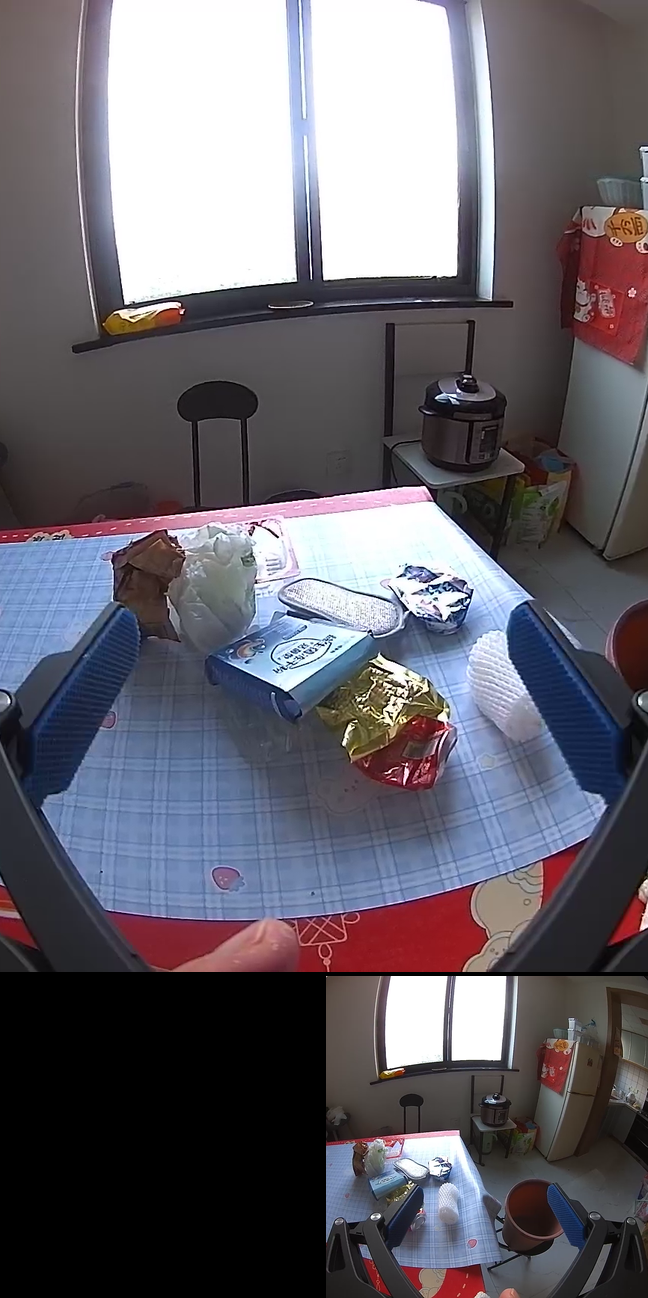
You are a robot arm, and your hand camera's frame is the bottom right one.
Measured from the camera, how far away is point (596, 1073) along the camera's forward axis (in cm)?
119.3

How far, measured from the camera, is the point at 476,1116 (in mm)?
1623

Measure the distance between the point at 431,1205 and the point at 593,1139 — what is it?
2.145m

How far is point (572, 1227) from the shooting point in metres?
0.069

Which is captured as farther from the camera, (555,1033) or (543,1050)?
(543,1050)

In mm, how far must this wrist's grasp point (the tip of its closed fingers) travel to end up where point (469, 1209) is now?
325

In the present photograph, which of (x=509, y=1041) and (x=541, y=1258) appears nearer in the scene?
(x=541, y=1258)

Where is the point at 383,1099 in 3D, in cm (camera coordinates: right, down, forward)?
(-102.8, -38.4, 124.4)

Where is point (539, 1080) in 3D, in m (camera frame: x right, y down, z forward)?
(0.629, -0.674, 1.653)

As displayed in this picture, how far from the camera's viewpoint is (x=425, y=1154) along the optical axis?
626 millimetres

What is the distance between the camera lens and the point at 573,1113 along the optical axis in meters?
1.391

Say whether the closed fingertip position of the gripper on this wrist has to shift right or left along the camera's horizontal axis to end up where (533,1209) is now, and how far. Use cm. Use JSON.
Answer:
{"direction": "right", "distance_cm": 21.5}

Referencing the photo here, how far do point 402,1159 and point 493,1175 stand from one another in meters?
1.078

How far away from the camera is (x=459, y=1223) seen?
0.376m

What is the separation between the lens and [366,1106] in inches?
46.55

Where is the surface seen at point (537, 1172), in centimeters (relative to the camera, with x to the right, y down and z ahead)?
(55.5, 38.3, 157.4)

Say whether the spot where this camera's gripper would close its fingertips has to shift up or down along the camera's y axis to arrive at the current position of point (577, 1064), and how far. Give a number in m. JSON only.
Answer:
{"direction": "up", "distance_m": 0.703}

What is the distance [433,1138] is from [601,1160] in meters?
2.263

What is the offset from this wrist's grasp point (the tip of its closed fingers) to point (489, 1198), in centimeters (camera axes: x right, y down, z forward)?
(0.8, 15.5, 32.5)

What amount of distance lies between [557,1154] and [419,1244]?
1701 mm

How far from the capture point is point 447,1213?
34.8 centimetres

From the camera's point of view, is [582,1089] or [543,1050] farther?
[543,1050]

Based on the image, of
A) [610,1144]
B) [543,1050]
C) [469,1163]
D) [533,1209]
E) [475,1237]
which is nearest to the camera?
[475,1237]

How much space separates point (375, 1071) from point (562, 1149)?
7.168 feet

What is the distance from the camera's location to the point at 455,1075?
4.655 feet

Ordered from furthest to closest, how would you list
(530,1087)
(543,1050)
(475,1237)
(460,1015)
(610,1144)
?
(610,1144) > (530,1087) > (543,1050) > (460,1015) > (475,1237)
